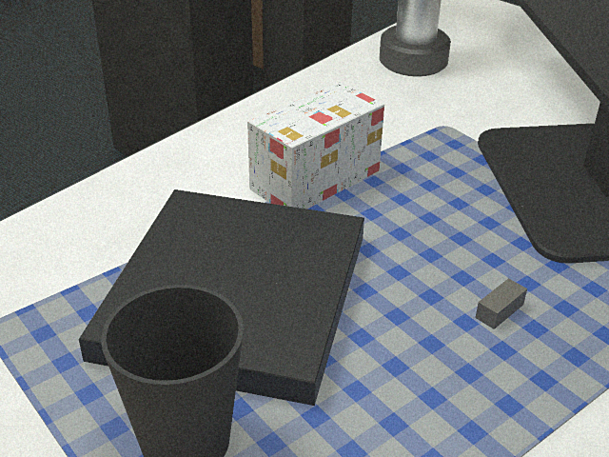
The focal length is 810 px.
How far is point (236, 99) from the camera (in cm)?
207.9
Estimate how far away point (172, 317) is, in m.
0.534
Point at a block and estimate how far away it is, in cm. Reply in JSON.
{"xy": [500, 303], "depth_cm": 64.4}
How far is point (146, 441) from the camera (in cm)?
51.0
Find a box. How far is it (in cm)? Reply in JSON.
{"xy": [258, 273], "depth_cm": 65.6}
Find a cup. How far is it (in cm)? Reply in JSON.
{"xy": [176, 350], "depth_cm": 54.8}
